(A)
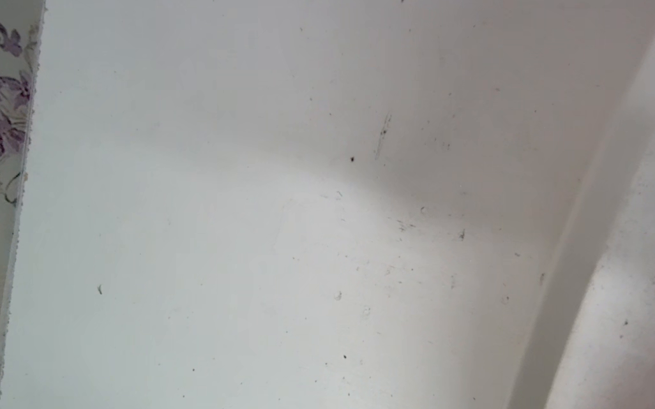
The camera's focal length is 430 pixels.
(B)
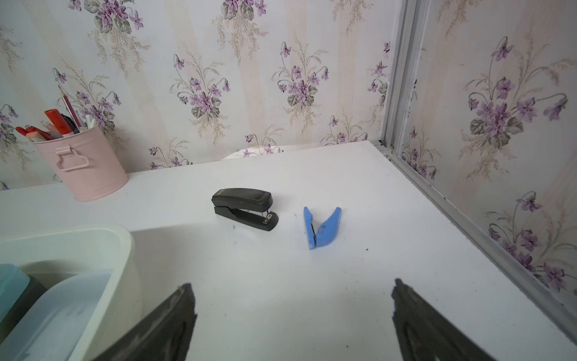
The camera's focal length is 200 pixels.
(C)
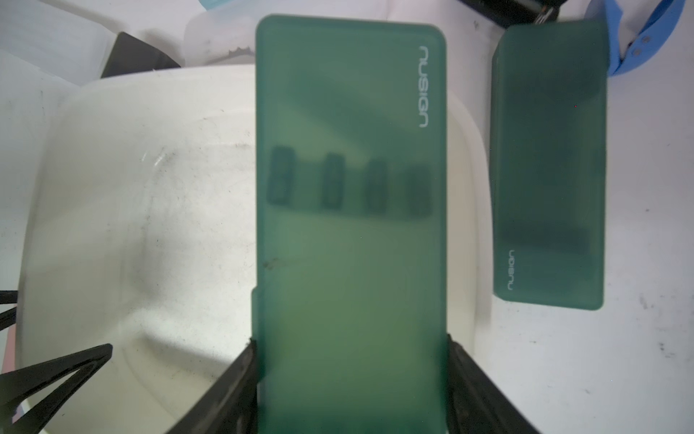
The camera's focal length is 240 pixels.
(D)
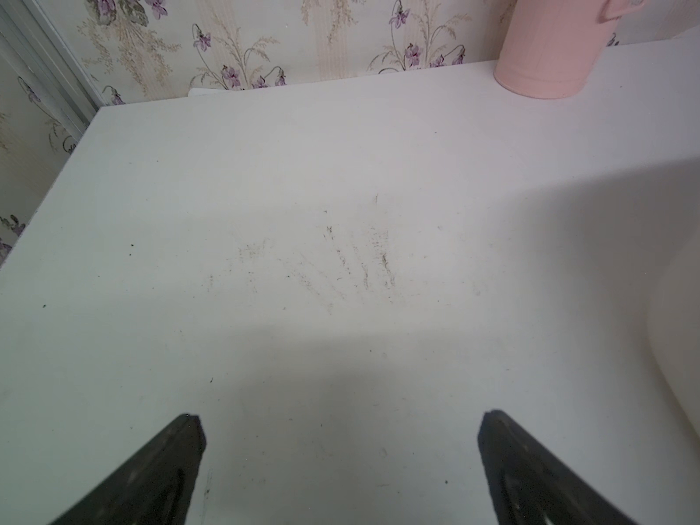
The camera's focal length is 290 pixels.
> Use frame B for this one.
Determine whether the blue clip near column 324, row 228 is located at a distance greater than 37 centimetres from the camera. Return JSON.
{"result": false}
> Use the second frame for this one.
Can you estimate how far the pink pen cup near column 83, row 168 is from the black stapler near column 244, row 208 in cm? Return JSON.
{"result_cm": 32.2}
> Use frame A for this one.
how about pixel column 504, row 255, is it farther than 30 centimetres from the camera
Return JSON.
{"result": false}
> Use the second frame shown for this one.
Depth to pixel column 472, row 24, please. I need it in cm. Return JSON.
{"result_cm": 29.1}
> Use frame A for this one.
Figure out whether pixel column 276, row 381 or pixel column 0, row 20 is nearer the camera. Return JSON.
{"result": "pixel column 276, row 381"}
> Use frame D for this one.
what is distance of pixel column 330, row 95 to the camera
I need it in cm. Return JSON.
{"result_cm": 34.7}
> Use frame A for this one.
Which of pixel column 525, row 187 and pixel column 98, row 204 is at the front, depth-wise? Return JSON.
{"result": "pixel column 525, row 187"}
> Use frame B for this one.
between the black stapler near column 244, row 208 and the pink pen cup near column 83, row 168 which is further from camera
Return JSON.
{"result": "pink pen cup"}
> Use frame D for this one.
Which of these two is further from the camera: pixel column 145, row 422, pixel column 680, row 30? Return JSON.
{"result": "pixel column 680, row 30"}
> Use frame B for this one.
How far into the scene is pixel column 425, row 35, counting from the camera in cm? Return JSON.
{"result_cm": 37.6}
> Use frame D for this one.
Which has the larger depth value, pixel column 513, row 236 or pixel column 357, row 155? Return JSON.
{"result": "pixel column 357, row 155"}
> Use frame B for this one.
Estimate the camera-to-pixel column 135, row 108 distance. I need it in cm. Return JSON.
{"result_cm": 44.9}
